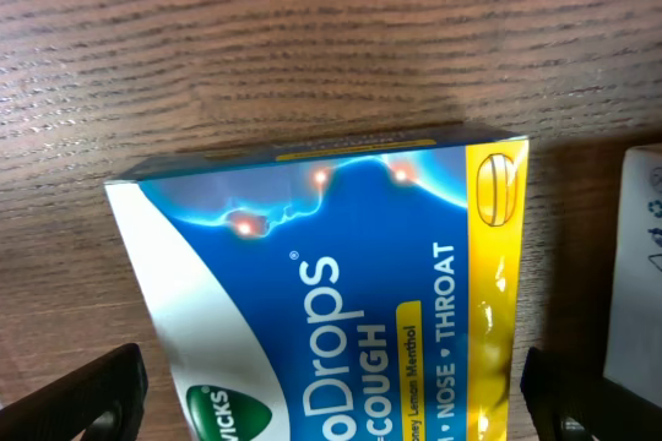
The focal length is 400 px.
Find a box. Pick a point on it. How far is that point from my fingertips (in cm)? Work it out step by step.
Where the fingertips would meet: pixel (343, 365), depth ≈ 9.5 cm
Box: pixel (325, 250), depth ≈ 7.8 cm
Ahead = object depth − fingertip depth = 7.8 − 9.5 = -1.7 cm
Right of the fingertips ≈ -0.4 cm
Down from the fingertips ≈ -2.9 cm
Distance = √(ahead² + right² + down²) = √((-1.7)² + (-0.4)² + (-2.9)²) = 3.4 cm
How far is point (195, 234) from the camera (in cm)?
7.6
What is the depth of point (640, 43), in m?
0.10
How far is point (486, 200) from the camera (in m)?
0.08
